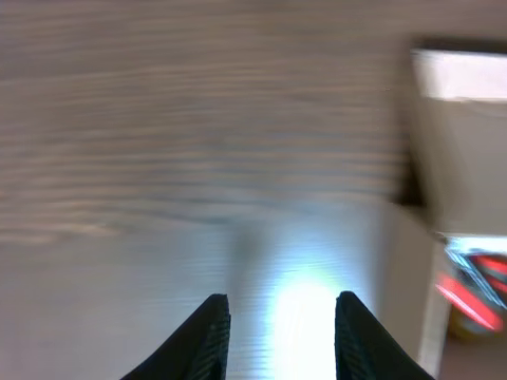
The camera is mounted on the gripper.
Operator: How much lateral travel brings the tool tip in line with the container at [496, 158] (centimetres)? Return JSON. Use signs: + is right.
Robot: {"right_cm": 17.4}
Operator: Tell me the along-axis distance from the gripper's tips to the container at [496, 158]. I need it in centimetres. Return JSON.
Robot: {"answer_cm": 18.2}
